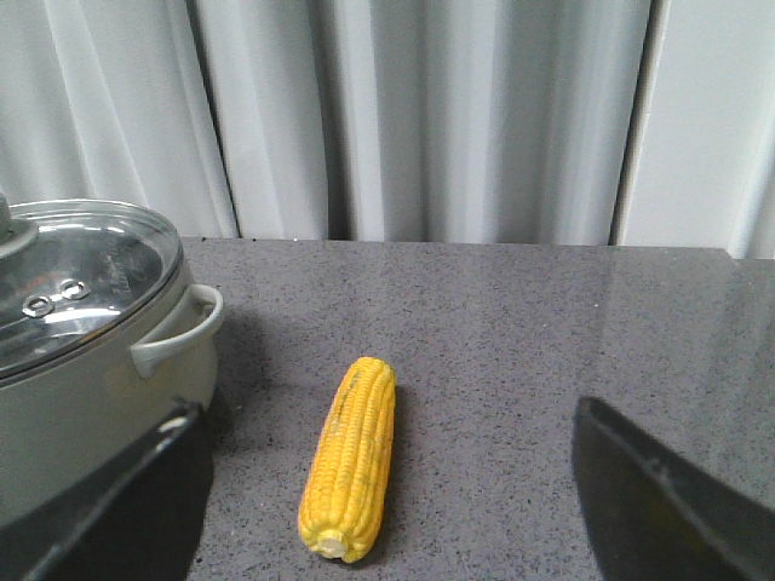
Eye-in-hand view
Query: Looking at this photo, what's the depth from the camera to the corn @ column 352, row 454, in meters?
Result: Looking through the camera, the corn @ column 352, row 454 is about 0.373m away.
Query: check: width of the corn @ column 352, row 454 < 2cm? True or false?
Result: False.
